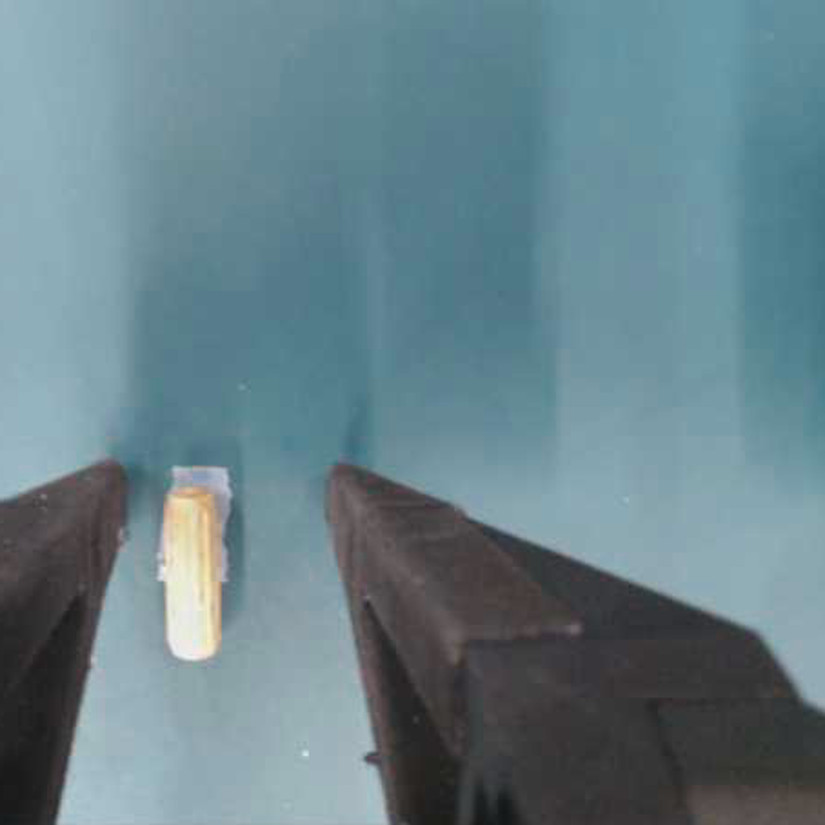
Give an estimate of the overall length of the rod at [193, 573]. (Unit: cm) 2.6 cm.
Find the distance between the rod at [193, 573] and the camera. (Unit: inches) 6.9 in.
